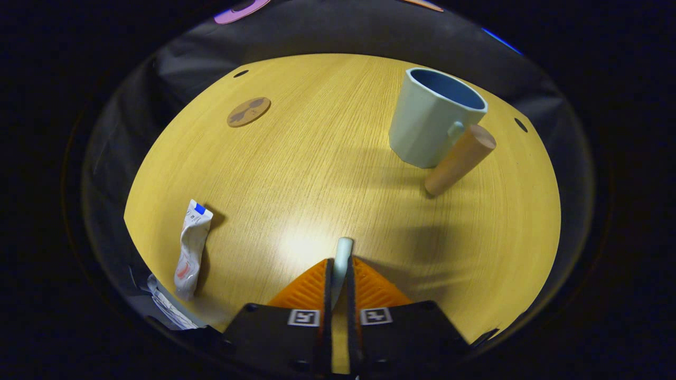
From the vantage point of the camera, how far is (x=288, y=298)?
80mm

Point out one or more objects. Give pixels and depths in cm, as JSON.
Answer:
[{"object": "cup", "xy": [431, 124], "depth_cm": 11.2}, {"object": "toothbrush", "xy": [342, 252], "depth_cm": 13.8}]

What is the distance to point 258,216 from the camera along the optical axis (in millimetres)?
164

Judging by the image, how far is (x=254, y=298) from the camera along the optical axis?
0.129 metres

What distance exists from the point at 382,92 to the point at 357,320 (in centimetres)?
32.2

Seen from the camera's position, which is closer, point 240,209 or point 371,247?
point 371,247

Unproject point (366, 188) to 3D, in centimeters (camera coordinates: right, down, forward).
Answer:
(2.8, -0.6, 16.8)

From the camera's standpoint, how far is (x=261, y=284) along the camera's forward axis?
0.446 ft

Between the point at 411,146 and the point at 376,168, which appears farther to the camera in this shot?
the point at 376,168

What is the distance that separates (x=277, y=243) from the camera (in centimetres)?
15.2

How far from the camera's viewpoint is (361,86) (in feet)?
0.790

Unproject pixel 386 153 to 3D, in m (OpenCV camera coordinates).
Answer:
(0.054, -0.052, 0.182)

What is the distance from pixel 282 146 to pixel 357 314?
20.5cm

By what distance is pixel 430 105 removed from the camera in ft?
0.320

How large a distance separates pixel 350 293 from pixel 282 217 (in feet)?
0.353

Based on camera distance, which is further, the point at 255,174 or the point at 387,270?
the point at 255,174

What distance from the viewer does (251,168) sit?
0.615 feet

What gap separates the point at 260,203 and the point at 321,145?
10.3cm
